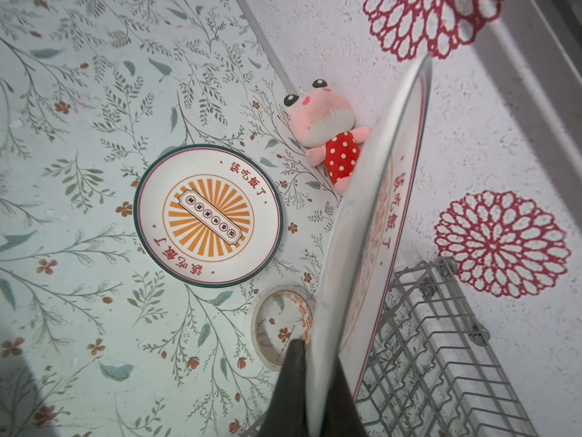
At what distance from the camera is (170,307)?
0.958 ft

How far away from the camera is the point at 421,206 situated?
1.407 feet

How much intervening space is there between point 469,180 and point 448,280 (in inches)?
6.44

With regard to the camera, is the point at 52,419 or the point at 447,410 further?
the point at 447,410

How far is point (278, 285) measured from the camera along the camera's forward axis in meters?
0.36

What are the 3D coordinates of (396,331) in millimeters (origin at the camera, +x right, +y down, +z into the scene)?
(183, 182, 424)

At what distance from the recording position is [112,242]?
286 millimetres

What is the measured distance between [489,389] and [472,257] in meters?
0.24

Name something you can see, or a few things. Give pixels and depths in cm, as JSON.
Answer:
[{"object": "printed plate", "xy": [208, 216], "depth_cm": 34.3}, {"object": "held plate", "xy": [368, 226], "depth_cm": 7.2}]

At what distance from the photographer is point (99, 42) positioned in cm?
34.8

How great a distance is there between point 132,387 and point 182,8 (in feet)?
1.69

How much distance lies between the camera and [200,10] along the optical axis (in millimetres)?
452

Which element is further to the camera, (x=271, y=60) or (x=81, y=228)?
(x=271, y=60)

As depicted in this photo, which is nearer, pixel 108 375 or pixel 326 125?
pixel 108 375

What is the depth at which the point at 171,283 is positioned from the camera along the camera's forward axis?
299 mm

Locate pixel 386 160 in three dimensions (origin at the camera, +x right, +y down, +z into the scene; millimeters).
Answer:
(29, -16, 72)

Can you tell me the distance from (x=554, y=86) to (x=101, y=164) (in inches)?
20.71

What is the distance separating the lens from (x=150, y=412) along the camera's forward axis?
25.8cm
